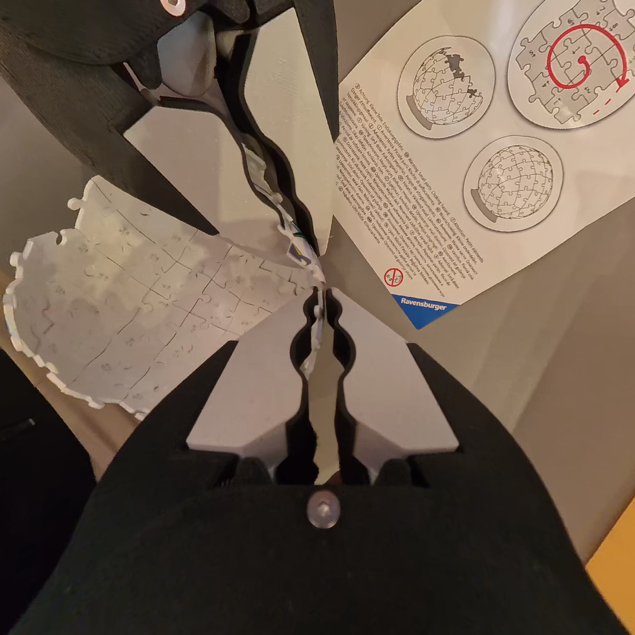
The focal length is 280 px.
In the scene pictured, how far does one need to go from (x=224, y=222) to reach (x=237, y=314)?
8.8 centimetres

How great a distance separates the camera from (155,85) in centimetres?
7.9

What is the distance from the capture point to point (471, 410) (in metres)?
0.072

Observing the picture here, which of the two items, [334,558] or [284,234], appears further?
[284,234]

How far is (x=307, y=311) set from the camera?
11.5 centimetres

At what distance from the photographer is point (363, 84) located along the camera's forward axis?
162 millimetres

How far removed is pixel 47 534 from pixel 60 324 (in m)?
0.246

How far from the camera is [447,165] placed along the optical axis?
15.9 cm

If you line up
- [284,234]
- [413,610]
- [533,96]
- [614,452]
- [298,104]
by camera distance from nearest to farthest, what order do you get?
[413,610]
[298,104]
[284,234]
[533,96]
[614,452]

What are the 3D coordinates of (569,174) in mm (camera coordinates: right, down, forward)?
(134, -76, 146)

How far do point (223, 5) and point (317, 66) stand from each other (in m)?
0.032

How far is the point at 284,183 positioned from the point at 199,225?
0.040 metres

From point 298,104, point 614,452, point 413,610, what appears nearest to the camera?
point 413,610

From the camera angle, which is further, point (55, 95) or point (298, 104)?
point (298, 104)

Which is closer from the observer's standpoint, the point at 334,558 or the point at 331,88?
the point at 334,558

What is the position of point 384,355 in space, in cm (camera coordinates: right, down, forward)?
(2.2, 1.2, 9.0)

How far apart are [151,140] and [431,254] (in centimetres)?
14.8

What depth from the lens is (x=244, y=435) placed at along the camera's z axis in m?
0.066

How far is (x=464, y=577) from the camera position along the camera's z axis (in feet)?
0.137

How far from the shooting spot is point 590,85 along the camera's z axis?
13.7 centimetres

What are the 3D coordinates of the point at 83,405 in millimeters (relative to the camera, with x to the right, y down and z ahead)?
(-231, 87, 282)

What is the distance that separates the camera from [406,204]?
0.169 m

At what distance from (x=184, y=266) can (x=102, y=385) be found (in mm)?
79
